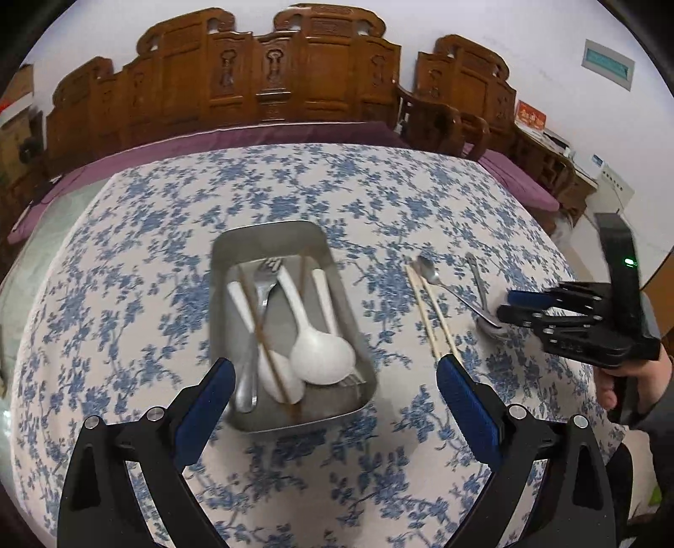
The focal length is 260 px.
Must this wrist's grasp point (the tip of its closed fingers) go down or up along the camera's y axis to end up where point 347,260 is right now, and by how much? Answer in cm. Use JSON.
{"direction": "up", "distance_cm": 6.9}

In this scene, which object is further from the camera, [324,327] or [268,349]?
[324,327]

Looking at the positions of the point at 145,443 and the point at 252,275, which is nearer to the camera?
the point at 145,443

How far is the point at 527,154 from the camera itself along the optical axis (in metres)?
1.044

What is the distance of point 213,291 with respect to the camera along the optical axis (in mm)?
228

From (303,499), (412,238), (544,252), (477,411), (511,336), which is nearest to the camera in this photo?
(477,411)

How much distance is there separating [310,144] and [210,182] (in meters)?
0.267

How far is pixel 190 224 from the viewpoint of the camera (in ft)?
1.134

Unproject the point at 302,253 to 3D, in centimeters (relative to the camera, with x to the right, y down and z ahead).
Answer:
(-4.2, -4.1, 31.7)

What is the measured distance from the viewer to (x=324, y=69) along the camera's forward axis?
2.888 ft

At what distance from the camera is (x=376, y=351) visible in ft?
0.832

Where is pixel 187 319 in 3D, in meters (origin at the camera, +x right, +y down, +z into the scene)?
(-0.164, 0.036, 0.250)

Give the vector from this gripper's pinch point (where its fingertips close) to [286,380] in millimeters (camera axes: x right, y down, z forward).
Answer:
(-42, 44, 75)

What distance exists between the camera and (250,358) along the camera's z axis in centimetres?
23.3

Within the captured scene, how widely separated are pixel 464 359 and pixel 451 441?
0.309ft

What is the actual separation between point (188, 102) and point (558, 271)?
148.8 cm

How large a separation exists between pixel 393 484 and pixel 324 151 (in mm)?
609

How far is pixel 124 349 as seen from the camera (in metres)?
0.213

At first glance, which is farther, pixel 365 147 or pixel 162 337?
pixel 365 147

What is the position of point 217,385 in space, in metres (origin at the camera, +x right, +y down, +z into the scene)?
(-0.051, 0.042, 0.096)

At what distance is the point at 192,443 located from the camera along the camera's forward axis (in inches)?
2.65

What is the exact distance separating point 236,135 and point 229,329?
0.947m

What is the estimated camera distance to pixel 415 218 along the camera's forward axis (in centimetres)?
40.7

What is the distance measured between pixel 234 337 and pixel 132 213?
1.167ft

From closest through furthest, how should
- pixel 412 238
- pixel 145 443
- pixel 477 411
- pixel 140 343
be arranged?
1. pixel 145 443
2. pixel 477 411
3. pixel 140 343
4. pixel 412 238

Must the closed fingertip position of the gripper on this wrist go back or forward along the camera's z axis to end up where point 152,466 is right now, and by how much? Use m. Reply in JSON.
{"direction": "back", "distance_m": 0.087}

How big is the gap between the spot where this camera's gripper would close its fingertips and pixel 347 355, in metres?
0.094
